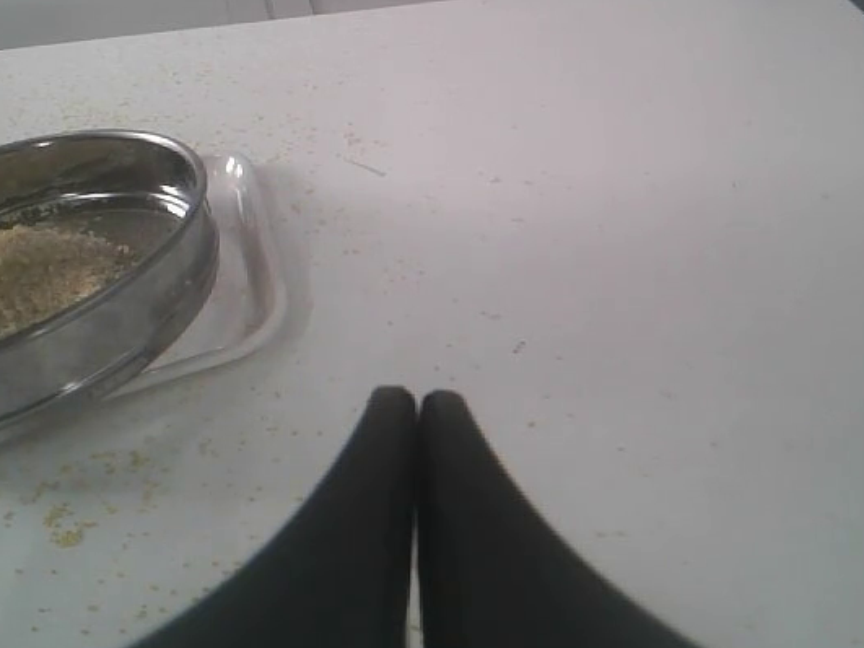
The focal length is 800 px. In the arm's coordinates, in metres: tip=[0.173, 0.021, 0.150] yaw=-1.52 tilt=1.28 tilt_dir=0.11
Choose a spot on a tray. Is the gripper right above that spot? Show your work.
Tray: at (249, 287)
Going straight down, the gripper lands: below the picture
Offset right in the picture: about -0.111 m
Offset up in the picture: about 0.234 m
Picture right, in the arm's axes = (cos(yaw), sin(yaw)) = (cos(-1.52), sin(-1.52)) = (0.051, -0.999)
Picture up, in the arm's axes = (-sin(yaw), cos(yaw)) = (0.999, 0.051)
Move = offset right * picture right + offset up * picture up = -0.111 * (0.051, -0.999) + 0.234 * (0.999, 0.051) = (0.228, 0.123) m
Goal = tip + move = (0.173, 0.021) + (0.228, 0.123) = (0.401, 0.144) m
Distance to move = sqrt(0.228^2 + 0.123^2) = 0.259 m
Lined up (within 0.02 m)? 0.259 >= 0.02, so no
